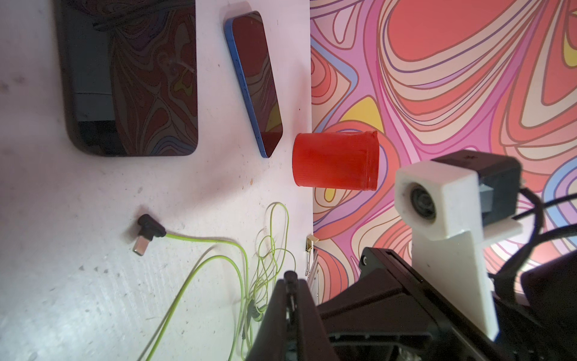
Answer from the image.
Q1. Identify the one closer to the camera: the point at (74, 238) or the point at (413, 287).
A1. point at (74, 238)

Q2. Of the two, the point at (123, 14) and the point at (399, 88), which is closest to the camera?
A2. point at (123, 14)

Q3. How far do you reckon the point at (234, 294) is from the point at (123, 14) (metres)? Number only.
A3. 0.234

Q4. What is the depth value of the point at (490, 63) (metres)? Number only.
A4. 0.418

